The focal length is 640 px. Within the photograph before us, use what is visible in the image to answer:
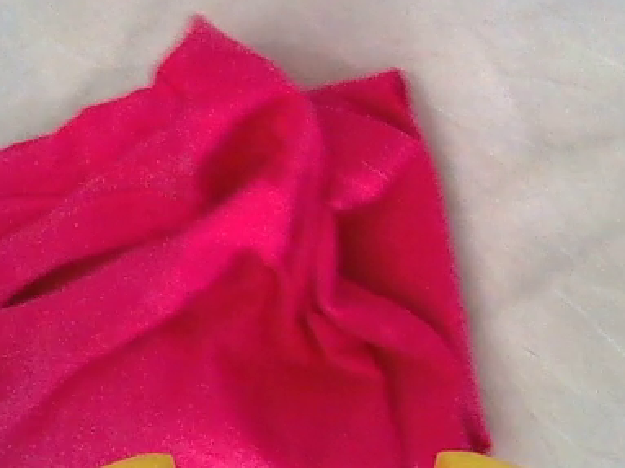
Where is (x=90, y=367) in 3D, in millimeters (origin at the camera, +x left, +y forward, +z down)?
(79, 225, 48)

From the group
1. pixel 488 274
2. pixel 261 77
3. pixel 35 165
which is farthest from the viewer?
pixel 35 165

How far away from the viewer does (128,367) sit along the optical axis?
218mm

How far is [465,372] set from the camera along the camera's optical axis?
0.649 feet

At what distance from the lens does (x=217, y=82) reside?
0.589ft

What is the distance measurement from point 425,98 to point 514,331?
8.0 cm

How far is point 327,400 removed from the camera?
0.656 feet

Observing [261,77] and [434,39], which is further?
[434,39]

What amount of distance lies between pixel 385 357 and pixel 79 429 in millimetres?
117

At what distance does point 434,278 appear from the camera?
0.20 metres

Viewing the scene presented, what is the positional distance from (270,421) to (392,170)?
0.09 metres

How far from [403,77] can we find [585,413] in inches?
4.69

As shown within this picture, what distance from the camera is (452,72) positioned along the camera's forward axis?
0.20 metres

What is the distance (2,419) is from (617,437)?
21.8 centimetres

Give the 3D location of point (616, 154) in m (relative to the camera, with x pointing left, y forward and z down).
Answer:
(-0.086, 0.185, -0.023)

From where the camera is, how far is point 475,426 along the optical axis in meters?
0.20

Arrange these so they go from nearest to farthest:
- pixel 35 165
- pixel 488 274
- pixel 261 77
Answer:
pixel 261 77 < pixel 488 274 < pixel 35 165

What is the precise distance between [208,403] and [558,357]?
11.0cm

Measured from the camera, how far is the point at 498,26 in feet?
0.64

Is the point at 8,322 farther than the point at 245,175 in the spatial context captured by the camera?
Yes

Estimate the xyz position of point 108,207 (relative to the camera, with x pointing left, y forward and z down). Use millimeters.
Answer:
(72, 223, -9)

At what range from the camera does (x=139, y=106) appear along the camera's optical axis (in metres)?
0.23

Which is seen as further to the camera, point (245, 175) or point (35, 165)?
point (35, 165)
